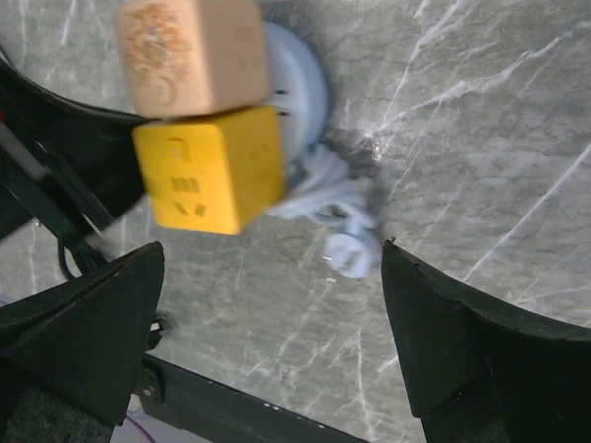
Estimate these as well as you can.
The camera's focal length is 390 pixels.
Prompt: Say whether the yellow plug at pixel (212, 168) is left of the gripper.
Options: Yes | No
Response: Yes

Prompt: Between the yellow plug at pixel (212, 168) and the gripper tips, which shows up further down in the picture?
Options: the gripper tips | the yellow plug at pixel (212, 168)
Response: the gripper tips

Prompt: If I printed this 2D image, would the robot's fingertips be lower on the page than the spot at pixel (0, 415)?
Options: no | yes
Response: no

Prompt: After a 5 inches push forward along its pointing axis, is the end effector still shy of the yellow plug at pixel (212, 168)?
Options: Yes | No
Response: No

